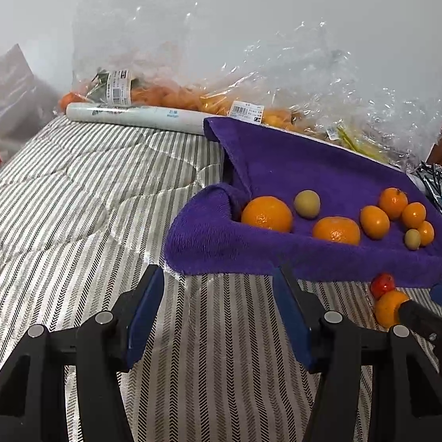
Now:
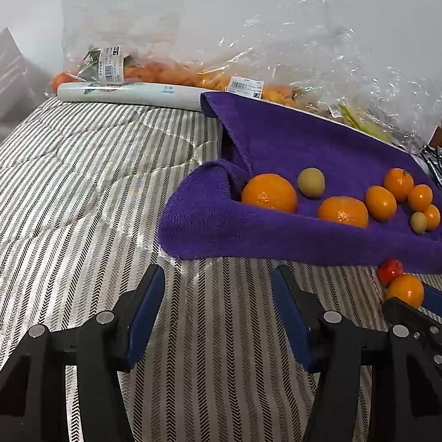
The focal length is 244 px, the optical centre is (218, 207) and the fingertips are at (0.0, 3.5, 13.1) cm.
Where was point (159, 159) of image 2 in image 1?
[164, 181]
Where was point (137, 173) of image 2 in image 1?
[143, 194]
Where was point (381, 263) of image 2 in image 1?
[374, 278]
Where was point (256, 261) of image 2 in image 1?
[254, 277]
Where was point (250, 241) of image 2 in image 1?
[249, 259]
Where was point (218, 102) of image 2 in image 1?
[220, 127]
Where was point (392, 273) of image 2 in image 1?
[385, 287]
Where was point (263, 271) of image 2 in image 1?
[261, 286]
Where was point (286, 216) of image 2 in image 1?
[283, 235]
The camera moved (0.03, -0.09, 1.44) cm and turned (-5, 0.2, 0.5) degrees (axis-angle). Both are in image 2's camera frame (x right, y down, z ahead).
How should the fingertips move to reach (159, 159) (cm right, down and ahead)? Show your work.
Same point in image 1: (164, 181)
Lens distortion: small
With the camera's turn undone = (164, 181) rotated by (5, -0.2, -0.5) degrees = (162, 160)
Disparity in x = 162 - 159 = 3 px, too small to triangulate
Depth by eye ~ 22.5 cm
Right of the camera ~ -5.6 cm
Down from the camera ~ -4.6 cm
From the fingertips = (right, down, depth) - fingertips = (-5.6, -4.6, 22.5) - (0.0, 3.5, 13.1) = (-5.6, -8.1, 9.4) cm
Between the fingers? no
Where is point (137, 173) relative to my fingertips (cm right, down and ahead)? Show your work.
Same point in image 1: (143, 194)
Lens distortion: small
With the camera's turn undone = (143, 194) rotated by (5, -0.2, -0.5) degrees = (141, 173)
Disparity in x = 141 - 137 = 4 px, too small to triangulate
Depth by eye ~ 20.6 cm
Right of the camera ~ -7.1 cm
Down from the camera ~ -3.0 cm
From the fingertips = (right, down, depth) - fingertips = (-7.1, -3.0, 20.6) - (0.0, 3.5, 13.1) = (-7.1, -6.5, 7.5) cm
Between the fingers? no
